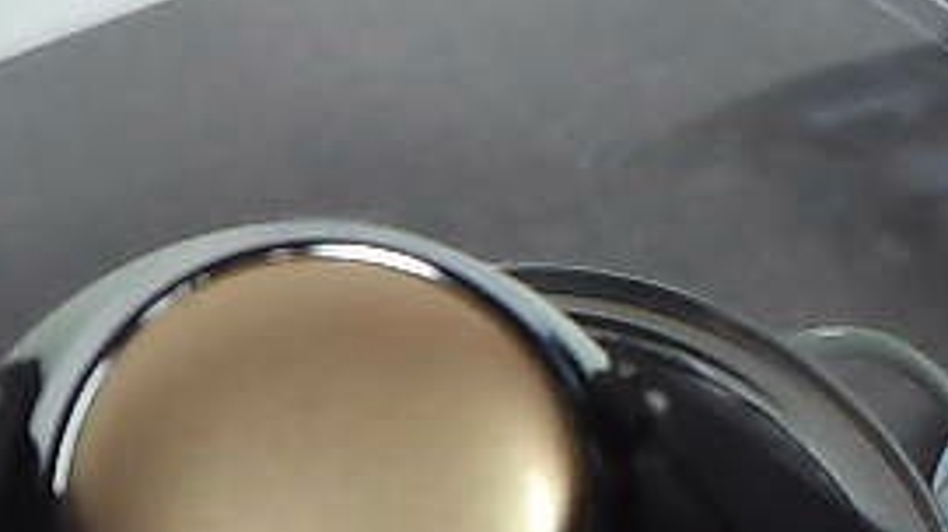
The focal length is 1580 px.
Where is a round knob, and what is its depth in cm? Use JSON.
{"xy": [330, 502], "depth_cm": 10.8}
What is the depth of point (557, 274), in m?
0.504
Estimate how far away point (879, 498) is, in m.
0.427
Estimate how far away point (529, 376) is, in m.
0.114
